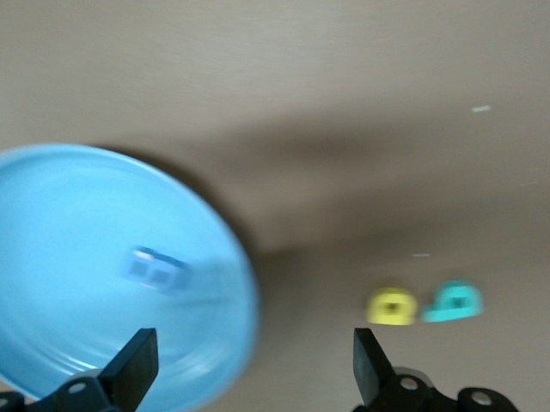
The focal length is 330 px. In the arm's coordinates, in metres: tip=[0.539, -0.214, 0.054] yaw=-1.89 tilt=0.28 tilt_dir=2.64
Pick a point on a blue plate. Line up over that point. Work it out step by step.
Blue plate: pixel (113, 251)
Spot straight below the gripper: (266, 270)
Offset right in the image ~ -0.098 m
Offset up in the image ~ 0.017 m
Image right, in the arm's axes = (cos(yaw), sin(yaw)) = (cos(-1.89), sin(-1.89)) = (-0.314, -0.949)
Image up, in the arm's axes = (-sin(yaw), cos(yaw)) = (0.949, -0.314)
Move = offset right * image right + offset up * image up = -0.098 * (-0.314, -0.949) + 0.017 * (0.949, -0.314) = (0.047, 0.088) m
New position = tip + move = (0.539, -0.214) + (0.047, 0.088) = (0.586, -0.126) m
Length of the move = sqrt(0.047**2 + 0.088**2) = 0.100 m
Already lined up (within 0.02 m)? 0.100 >= 0.02, so no
